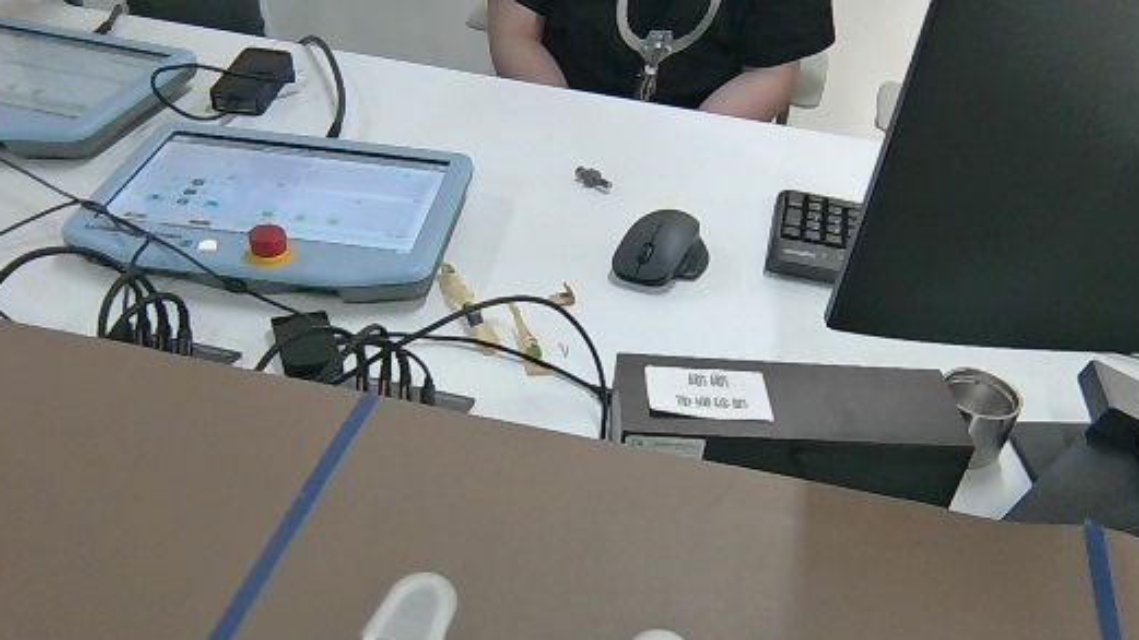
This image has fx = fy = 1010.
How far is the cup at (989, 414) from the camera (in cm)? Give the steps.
Actual size ≈ 6.2 cm
Edges: (977, 369), (1000, 452)
Apparent size = √((1000 − 977)² + (452 − 369)²) = 86 px
Depth = focal length × actual size / apparent size = 1010 × 6.2 / 86 = 72.8 cm
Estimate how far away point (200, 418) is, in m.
0.544
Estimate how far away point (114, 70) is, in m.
1.026
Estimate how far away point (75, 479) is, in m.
0.502
